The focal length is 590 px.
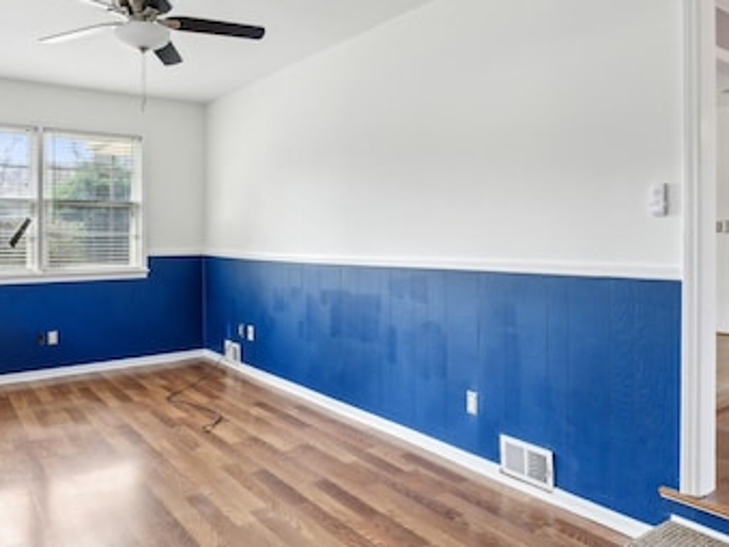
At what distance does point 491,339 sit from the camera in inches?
133

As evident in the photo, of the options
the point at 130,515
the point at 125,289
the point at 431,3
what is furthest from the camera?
the point at 125,289

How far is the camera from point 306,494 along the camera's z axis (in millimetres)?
3089

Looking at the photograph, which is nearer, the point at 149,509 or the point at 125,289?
the point at 149,509

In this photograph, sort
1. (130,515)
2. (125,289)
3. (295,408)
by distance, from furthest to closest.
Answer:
(125,289) > (295,408) > (130,515)

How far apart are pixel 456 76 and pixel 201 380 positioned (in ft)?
11.3

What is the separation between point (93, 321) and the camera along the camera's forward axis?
5436 mm

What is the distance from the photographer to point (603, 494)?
2.92 m

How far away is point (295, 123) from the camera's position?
4.84 meters

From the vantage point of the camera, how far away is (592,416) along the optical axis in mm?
2934

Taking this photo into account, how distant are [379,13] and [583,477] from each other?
114 inches

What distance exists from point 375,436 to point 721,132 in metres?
5.15

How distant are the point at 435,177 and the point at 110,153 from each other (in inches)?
139

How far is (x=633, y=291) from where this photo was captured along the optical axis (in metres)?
2.76

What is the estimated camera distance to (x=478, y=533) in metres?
2.78

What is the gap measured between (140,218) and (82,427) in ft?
7.96

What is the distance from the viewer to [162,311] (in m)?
5.88

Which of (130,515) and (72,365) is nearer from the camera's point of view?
(130,515)

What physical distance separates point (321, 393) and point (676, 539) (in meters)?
2.60

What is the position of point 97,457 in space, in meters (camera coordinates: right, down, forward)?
(-1.60, 1.08, 3.44)

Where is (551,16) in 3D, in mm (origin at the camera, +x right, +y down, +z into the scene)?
(914, -1290, 2973)

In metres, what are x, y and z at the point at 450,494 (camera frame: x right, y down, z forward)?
(0.41, 1.11, 3.17)

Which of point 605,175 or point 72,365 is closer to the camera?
point 605,175
